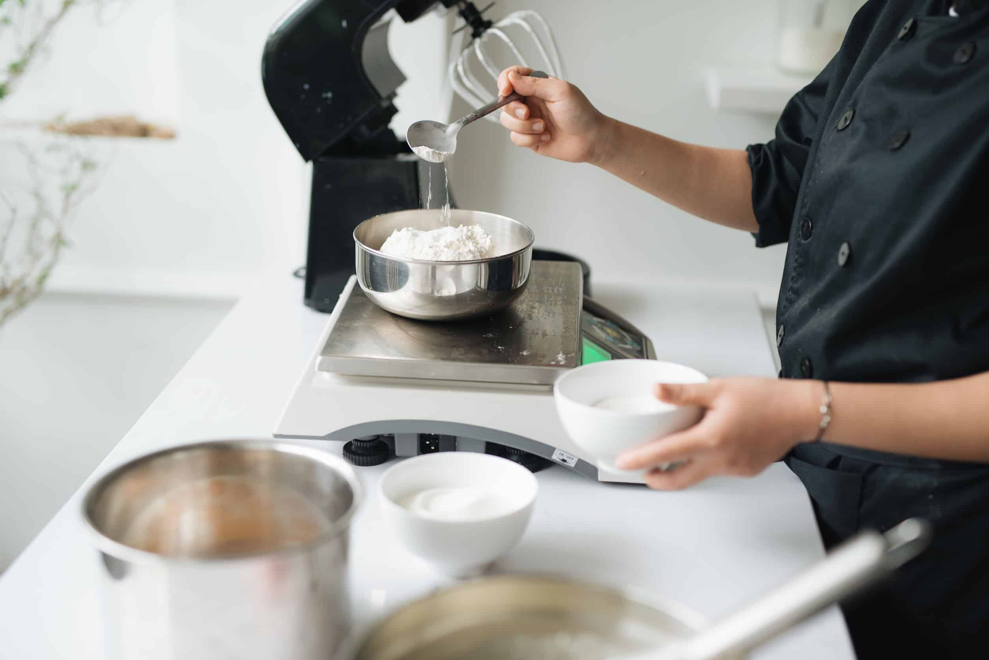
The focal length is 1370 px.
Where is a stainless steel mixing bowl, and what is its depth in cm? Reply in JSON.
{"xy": [443, 276], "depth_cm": 117.1}
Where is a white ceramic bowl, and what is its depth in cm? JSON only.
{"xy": [467, 532], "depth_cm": 100.1}
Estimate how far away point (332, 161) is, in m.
1.477
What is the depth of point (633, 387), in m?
1.064
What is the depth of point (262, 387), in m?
1.355
